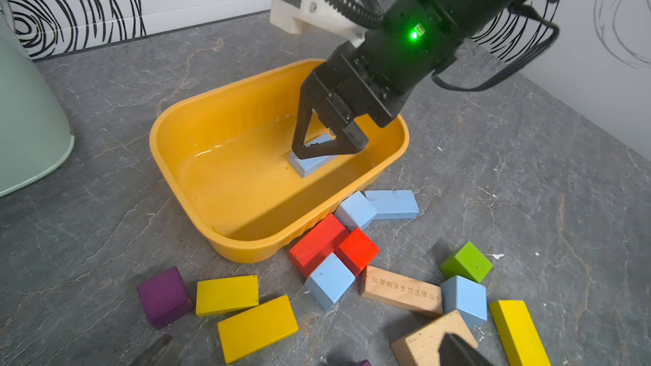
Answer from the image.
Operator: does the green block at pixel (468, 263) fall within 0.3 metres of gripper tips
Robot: yes
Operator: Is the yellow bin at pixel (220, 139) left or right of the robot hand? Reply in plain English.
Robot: left
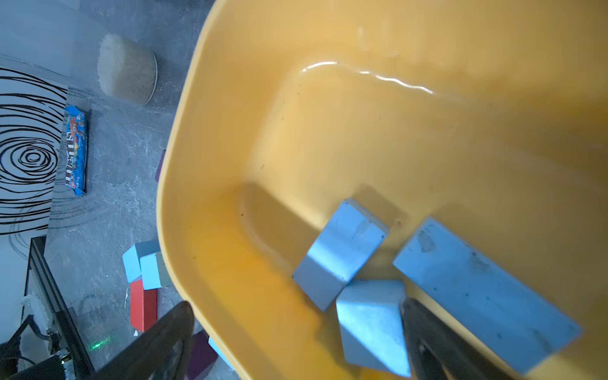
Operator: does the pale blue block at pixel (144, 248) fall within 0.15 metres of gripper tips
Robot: no
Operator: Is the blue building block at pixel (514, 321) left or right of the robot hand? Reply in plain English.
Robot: right
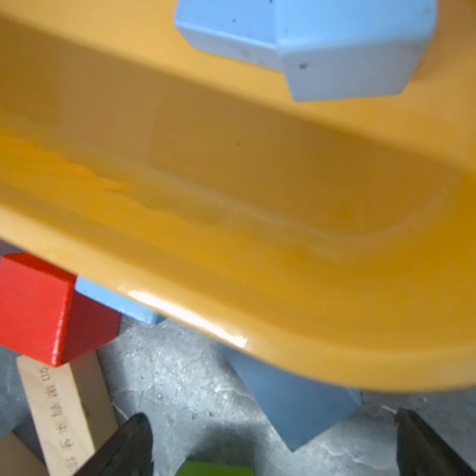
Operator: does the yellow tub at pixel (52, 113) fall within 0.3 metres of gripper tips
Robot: yes
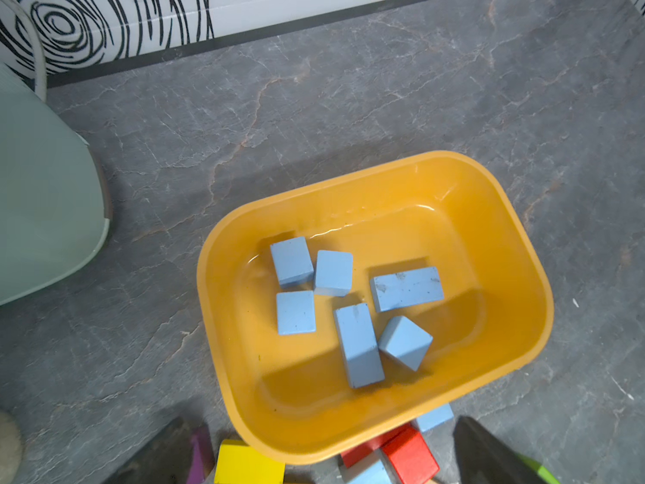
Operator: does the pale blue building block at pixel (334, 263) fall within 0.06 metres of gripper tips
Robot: no
